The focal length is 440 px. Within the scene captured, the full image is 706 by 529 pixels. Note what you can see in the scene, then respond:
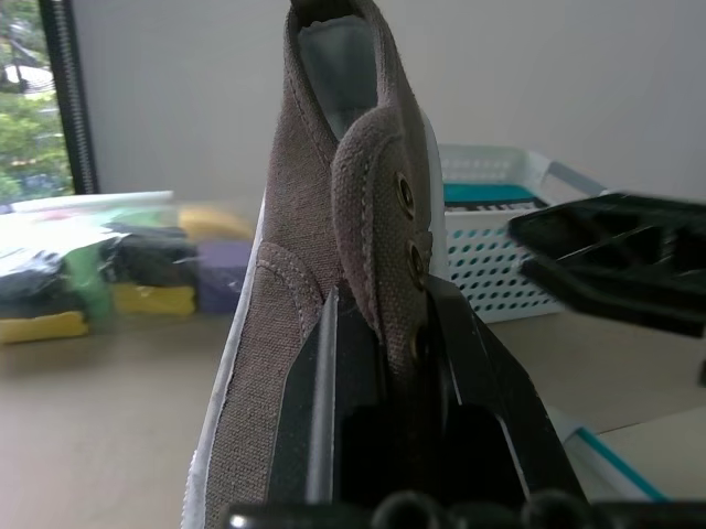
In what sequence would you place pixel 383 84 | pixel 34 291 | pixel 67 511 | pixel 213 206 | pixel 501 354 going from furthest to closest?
pixel 213 206 → pixel 34 291 → pixel 67 511 → pixel 383 84 → pixel 501 354

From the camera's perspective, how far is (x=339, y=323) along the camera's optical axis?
7.0 centimetres

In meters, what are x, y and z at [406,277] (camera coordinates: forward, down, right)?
(0.071, 0.002, 0.009)

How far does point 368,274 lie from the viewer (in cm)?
7.0

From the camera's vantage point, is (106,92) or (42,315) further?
(106,92)

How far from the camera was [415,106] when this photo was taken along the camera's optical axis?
122 mm

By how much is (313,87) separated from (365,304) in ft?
0.284

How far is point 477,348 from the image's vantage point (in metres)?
0.067

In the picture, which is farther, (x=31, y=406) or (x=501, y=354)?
(x=31, y=406)

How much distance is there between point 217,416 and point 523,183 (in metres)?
0.492

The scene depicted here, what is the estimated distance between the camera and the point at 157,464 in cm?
26.6

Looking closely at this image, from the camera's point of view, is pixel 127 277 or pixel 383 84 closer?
pixel 383 84

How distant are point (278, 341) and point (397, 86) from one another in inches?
2.74

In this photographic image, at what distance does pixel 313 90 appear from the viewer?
0.129m

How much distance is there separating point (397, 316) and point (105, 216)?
387 mm

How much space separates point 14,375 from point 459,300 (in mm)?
357

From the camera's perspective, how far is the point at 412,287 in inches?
2.84

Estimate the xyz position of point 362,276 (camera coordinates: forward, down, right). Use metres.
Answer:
(0.070, 0.002, 0.002)

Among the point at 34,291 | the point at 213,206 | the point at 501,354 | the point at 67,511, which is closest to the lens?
the point at 501,354

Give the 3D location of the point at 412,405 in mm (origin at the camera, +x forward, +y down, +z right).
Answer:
(66, 21, 9)

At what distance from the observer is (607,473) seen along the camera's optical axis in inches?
9.82

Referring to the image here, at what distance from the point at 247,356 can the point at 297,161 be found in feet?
0.184

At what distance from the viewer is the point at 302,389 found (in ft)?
0.209
